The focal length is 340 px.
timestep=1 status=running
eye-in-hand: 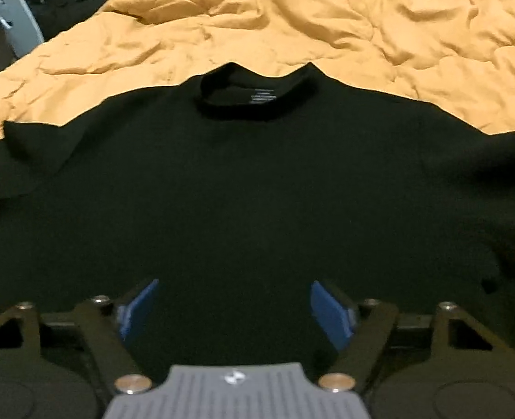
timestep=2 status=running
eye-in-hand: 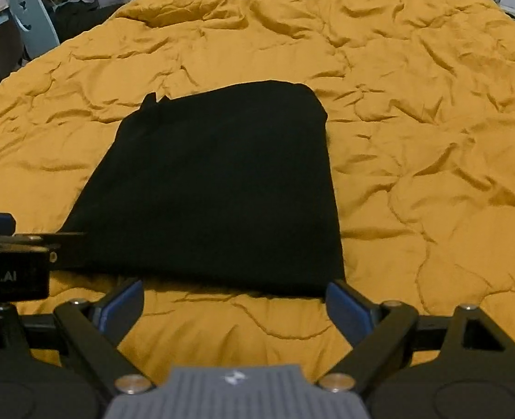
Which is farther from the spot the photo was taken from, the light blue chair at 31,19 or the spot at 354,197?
The light blue chair at 31,19
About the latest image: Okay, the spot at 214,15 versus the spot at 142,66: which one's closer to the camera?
The spot at 142,66
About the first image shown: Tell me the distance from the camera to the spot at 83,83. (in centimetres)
Around 52.6cm
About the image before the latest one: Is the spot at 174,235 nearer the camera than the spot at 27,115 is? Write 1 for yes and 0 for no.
1
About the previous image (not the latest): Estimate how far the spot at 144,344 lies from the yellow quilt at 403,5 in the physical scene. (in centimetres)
Around 63.3cm
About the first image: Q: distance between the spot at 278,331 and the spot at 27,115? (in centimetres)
Around 51.4cm
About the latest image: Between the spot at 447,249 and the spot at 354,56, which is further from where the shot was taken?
The spot at 354,56
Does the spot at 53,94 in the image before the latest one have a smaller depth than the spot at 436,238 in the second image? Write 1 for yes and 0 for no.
0
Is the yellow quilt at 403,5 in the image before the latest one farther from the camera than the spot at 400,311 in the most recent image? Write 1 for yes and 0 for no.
1
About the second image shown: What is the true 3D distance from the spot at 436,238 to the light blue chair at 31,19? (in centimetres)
Around 162.7cm
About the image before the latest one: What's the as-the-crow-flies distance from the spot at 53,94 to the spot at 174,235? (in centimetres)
Around 40.2cm
